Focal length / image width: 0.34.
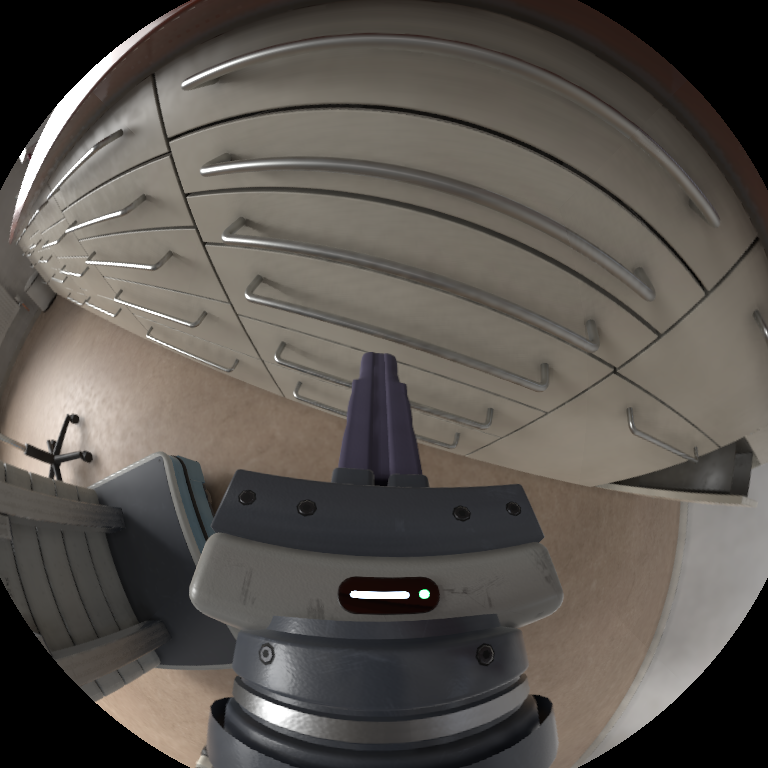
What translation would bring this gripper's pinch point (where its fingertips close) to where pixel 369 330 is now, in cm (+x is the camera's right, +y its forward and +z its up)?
(-1.0, 7.0, 3.7)

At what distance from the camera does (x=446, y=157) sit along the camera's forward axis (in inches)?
4.42

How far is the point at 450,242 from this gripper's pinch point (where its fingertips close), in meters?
0.11

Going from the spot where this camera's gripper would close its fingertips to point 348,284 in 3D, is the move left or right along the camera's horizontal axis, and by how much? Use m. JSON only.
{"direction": "left", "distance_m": 0.031}

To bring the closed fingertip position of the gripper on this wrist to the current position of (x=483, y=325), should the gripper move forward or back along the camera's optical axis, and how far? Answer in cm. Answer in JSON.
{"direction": "forward", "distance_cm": 6.6}

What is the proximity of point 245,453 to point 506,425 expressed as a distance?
693mm

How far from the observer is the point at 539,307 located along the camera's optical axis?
189 mm

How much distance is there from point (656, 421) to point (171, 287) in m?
0.83

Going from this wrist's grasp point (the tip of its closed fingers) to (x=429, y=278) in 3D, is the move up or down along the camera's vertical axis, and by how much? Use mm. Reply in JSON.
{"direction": "up", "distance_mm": 59}

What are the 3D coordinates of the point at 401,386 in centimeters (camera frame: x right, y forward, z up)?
(0.9, 12.7, -0.1)

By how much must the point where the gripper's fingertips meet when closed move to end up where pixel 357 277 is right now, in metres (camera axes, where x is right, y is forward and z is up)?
(-0.021, 0.061, 0.088)

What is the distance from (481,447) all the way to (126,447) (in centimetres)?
119.0

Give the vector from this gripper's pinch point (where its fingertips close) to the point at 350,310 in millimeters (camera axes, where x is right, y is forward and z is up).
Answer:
(-33, 108, 68)

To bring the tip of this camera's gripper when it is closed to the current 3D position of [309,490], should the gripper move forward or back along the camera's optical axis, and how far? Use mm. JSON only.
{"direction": "back", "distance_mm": 110}

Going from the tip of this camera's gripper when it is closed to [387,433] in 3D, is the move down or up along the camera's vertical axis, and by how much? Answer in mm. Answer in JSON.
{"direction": "down", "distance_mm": 31}

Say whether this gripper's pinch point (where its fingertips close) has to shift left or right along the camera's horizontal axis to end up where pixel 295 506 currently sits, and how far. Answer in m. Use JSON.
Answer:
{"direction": "left", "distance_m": 0.017}

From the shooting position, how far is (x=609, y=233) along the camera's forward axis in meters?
0.11

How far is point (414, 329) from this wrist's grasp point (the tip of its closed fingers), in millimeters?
120

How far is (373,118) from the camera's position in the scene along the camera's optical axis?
0.10 m

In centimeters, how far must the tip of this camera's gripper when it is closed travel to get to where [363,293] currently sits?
11.2
